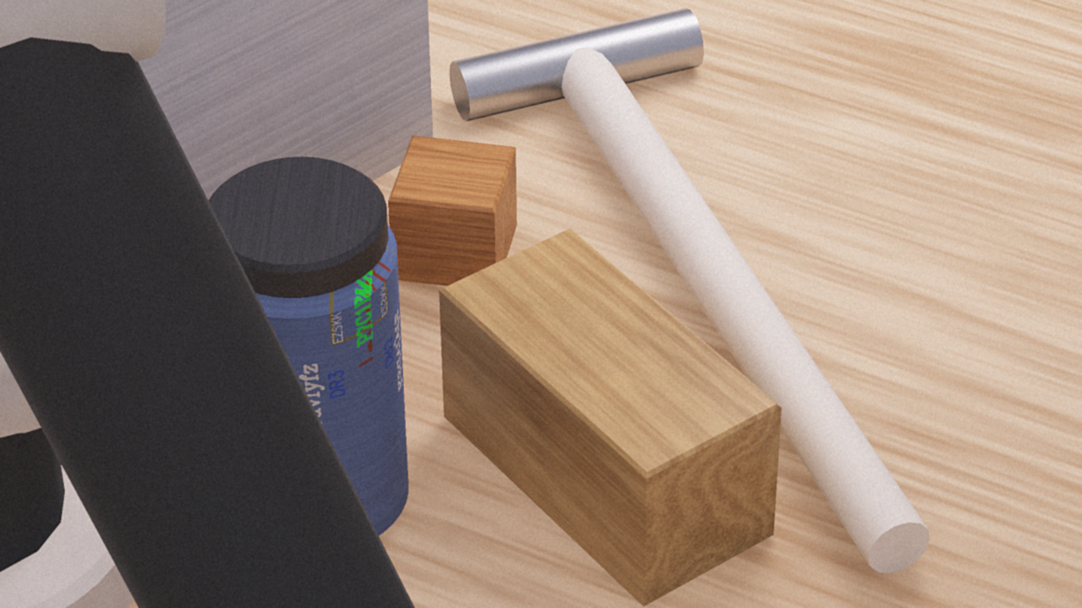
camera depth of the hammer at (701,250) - 47in
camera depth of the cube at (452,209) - 47in
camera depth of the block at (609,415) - 42in
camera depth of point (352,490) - 34in
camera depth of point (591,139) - 51in
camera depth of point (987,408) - 46in
